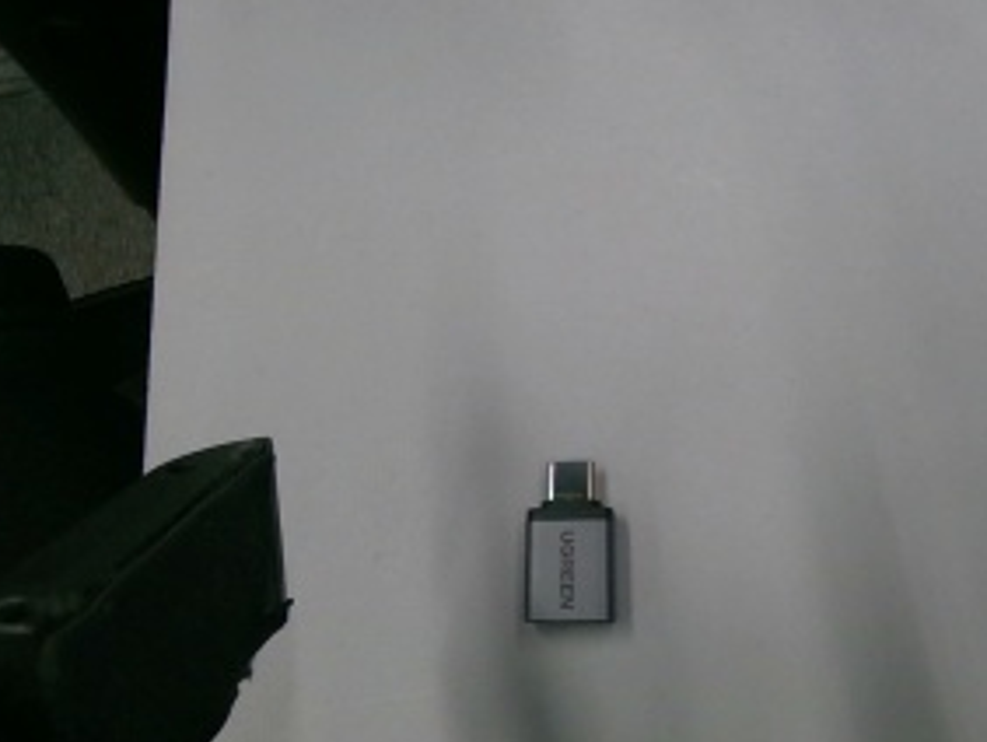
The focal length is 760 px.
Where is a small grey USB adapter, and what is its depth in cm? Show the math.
Pixel: (572, 523)
Endpoints: (570, 463), (570, 621)
Apparent span = 621 - 463 = 158 px
True span: about 2.6 cm
Depth = focal length * true span / apparent span = 760 * 2.6 / 158 = 12.5 cm
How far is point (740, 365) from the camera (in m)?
0.135
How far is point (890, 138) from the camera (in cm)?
14.6
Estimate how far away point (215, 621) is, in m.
0.073
